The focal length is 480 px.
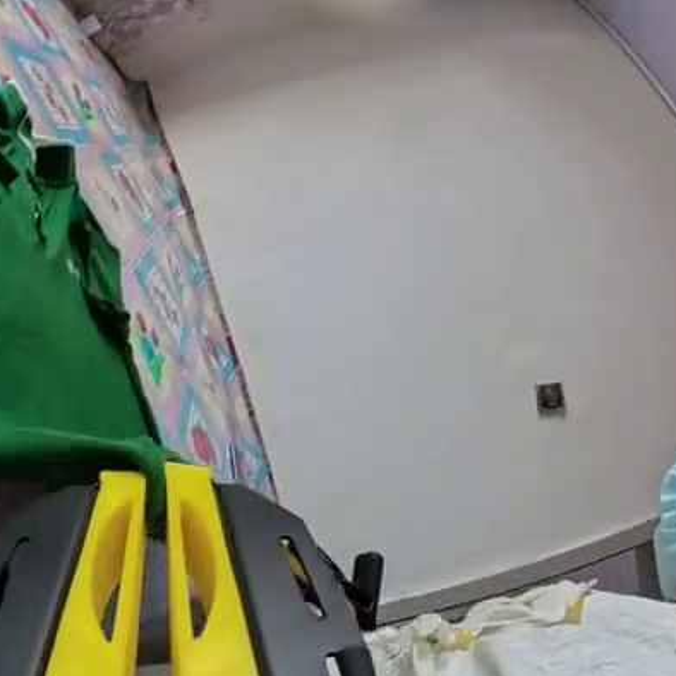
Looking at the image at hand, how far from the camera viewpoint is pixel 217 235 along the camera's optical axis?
5.972ft

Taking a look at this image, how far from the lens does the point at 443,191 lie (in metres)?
1.824

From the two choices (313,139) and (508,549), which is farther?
(313,139)

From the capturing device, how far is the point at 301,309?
1.722 m

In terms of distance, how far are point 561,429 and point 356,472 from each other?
28.20 inches

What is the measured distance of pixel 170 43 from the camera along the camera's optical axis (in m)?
1.909

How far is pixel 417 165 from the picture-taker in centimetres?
185.5

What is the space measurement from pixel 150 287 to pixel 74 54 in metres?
0.866

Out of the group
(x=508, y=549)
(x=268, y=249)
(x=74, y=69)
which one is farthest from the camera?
(x=268, y=249)

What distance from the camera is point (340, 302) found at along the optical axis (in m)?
1.722

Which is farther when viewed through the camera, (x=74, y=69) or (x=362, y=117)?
(x=362, y=117)

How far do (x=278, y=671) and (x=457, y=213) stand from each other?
1.859m

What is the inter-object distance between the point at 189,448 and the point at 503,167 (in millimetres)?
1596

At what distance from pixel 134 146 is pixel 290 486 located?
1.272 m

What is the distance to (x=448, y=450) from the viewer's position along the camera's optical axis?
157.8 cm

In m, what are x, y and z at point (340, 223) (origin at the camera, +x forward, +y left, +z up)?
(1.800, -0.024, 0.411)

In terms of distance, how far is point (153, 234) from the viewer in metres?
1.281

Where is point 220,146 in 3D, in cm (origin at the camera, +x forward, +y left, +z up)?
(193.0, 42.4, 80.0)

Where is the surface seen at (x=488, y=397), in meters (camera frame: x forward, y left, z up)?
(1.619, -0.502, -0.171)

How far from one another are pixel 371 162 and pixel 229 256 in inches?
25.65

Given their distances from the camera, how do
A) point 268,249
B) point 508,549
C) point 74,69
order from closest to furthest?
point 74,69 → point 508,549 → point 268,249

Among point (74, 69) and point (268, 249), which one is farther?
point (268, 249)

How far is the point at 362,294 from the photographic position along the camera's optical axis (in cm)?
172.5
